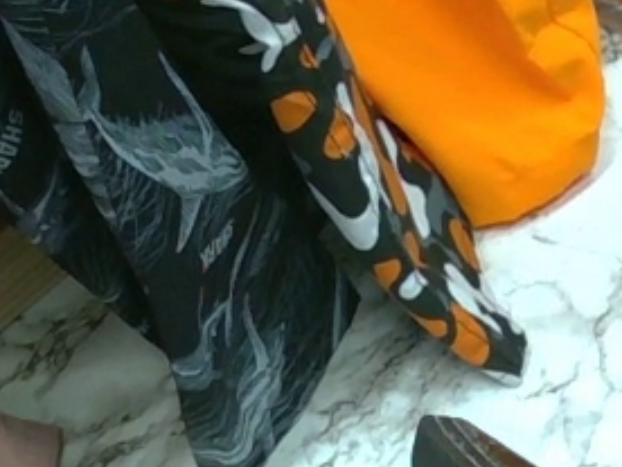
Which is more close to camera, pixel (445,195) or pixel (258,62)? Pixel (258,62), it seems.
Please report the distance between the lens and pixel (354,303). The depth is 45.5 centimetres.
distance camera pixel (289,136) 32.1 centimetres from the camera.
